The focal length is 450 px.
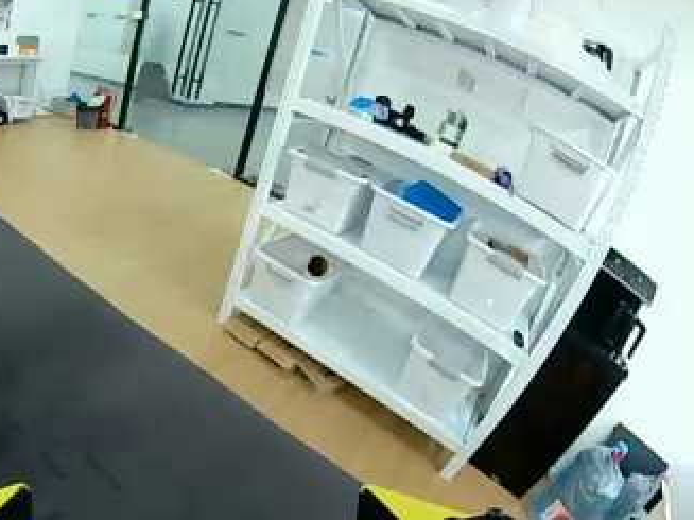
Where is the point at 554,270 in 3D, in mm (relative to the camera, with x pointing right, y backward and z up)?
(828, -1638, -8)

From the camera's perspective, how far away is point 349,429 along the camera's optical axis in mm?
1535

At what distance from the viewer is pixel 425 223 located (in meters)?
1.399

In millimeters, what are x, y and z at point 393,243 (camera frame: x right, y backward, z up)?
(153, -1462, 57)

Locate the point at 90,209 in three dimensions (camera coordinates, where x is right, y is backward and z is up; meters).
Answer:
(-1.431, -2.261, 0.337)

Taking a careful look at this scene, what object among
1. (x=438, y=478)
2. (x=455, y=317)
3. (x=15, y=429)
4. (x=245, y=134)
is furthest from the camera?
(x=245, y=134)

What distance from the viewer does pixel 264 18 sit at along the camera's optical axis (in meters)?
3.122

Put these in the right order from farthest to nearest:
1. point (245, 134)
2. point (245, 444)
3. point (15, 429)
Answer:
point (245, 134), point (245, 444), point (15, 429)

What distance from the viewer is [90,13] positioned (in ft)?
11.876

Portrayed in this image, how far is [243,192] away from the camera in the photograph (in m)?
3.337

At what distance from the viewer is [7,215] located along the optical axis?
1894mm

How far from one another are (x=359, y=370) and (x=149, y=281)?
101.0 cm

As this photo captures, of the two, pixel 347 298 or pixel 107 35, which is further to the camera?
pixel 107 35

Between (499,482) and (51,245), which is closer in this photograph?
(499,482)

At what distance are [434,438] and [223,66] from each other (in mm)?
3150

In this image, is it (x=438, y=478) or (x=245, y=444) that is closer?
(x=245, y=444)

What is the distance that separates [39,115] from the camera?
144.20 inches

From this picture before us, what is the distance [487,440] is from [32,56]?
4684mm

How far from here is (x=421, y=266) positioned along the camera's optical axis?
145.0 centimetres

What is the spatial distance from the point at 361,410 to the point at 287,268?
0.609m

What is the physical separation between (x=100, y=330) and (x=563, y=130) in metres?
1.724

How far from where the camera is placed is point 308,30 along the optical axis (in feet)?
4.558

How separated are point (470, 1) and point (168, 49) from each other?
3029 millimetres
